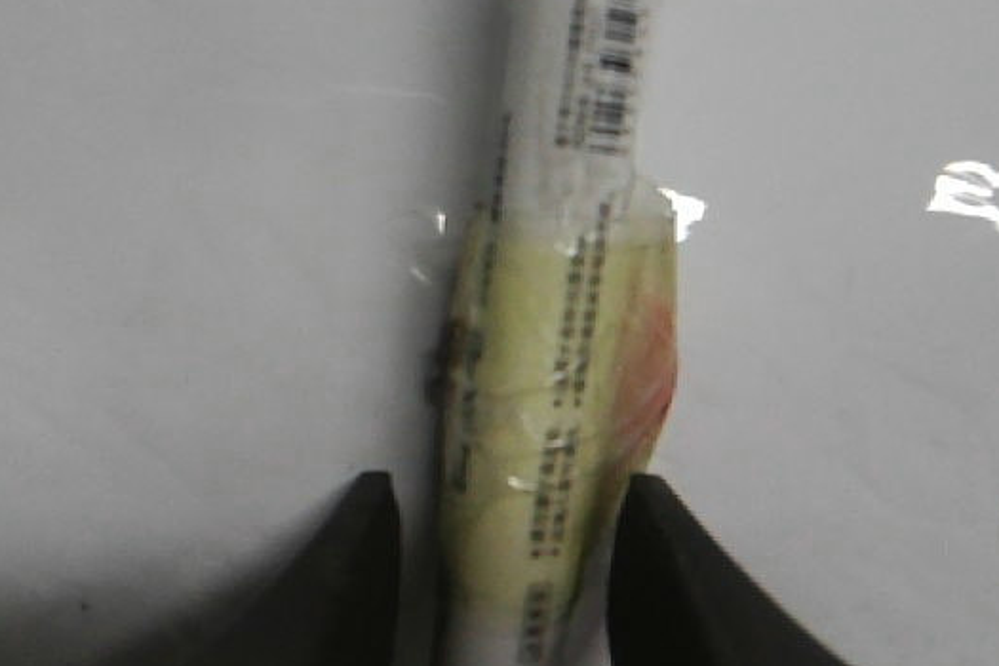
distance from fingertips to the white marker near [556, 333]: 3.1 centimetres.
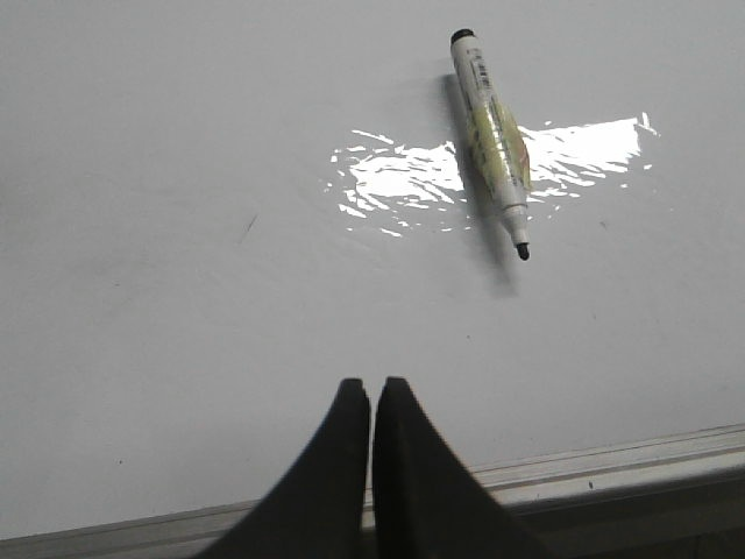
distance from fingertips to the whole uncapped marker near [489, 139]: 20.1 centimetres.
